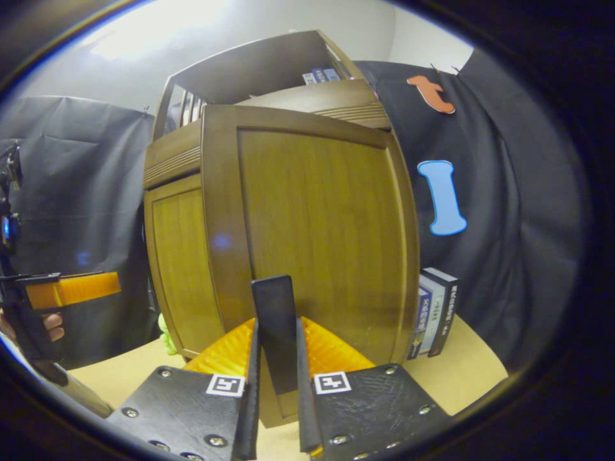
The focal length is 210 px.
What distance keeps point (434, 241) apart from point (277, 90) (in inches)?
36.07

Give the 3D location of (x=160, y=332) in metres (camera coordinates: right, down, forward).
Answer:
(-0.661, 0.546, 0.659)

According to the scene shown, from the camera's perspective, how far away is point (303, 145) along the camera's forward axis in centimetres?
18.6

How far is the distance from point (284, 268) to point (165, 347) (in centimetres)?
65.7

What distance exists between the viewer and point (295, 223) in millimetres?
178

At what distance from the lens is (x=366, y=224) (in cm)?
22.3

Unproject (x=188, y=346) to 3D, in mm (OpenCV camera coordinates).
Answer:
(-287, 335, 373)

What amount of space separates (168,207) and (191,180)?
86 millimetres

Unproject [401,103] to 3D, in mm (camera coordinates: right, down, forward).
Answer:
(415, -589, 632)

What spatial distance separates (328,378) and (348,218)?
0.560ft

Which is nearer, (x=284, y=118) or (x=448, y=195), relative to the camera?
(x=284, y=118)

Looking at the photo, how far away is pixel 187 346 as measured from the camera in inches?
14.64

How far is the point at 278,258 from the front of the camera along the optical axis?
0.553ft

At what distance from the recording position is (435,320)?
1.377 feet

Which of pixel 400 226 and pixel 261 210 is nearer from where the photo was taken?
pixel 261 210

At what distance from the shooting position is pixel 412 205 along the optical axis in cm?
26.7

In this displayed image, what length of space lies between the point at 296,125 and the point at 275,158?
0.051 m

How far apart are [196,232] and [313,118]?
0.298m

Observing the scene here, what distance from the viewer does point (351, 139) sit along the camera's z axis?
216 mm

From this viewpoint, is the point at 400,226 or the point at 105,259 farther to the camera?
the point at 105,259

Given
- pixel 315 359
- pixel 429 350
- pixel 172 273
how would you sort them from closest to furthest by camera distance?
pixel 315 359 < pixel 172 273 < pixel 429 350

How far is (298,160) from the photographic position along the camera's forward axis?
0.601 feet

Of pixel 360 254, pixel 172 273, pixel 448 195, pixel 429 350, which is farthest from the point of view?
pixel 448 195
